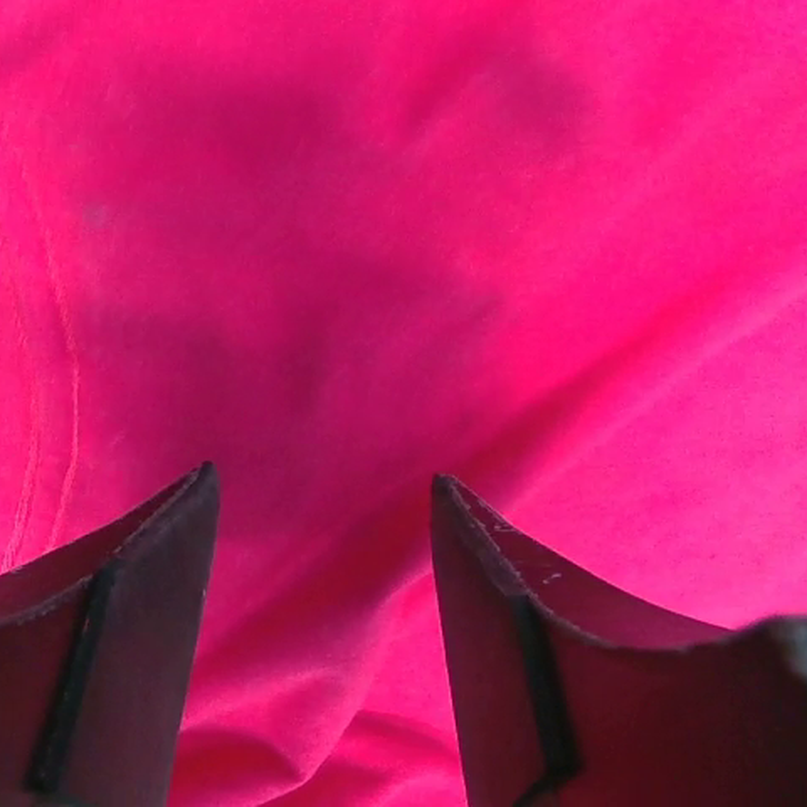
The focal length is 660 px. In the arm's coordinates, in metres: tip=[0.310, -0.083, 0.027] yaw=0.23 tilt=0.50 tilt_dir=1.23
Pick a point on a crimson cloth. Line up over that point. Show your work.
Crimson cloth: at (547, 251)
Going straight down, the gripper lands at: (307, 452)
Error right in the image ≈ 0.056 m
Error up in the image ≈ 0.047 m
Image right, in the arm's axes = (cos(yaw), sin(yaw)) = (cos(0.23), sin(0.23)) = (0.974, 0.228)
Image up, in the arm's axes = (-sin(yaw), cos(yaw)) = (-0.228, 0.974)
Move = error right × image right + error up × image up = 0.056 × (0.974, 0.228) + 0.047 × (-0.228, 0.974) = (0.044, 0.059) m
New position = tip + move = (0.310, -0.083) + (0.044, 0.059) = (0.354, -0.024) m
Length of the move = √(0.044² + 0.059²) = 0.074 m
Lined up already (within 0.02 m)? 0.074 ≥ 0.02, so no
